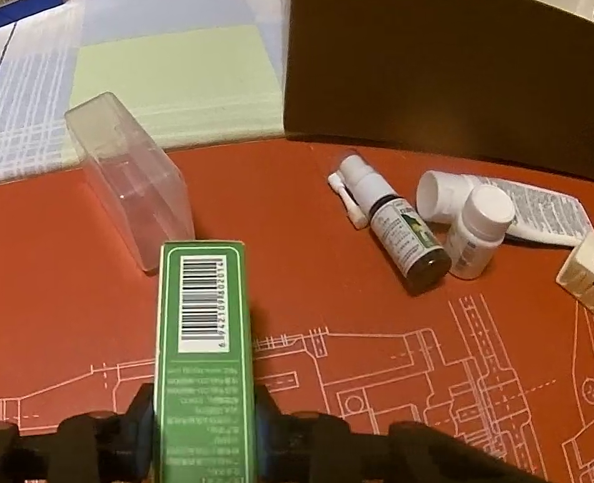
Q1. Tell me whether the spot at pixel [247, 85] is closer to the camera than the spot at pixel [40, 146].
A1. no

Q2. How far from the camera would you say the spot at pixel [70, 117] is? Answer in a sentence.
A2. The camera sees the spot at pixel [70, 117] at a depth of 8.2 inches.

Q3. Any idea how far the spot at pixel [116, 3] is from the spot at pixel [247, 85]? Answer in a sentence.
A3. The spot at pixel [247, 85] lies at a distance from the spot at pixel [116, 3] of about 7.4 inches.

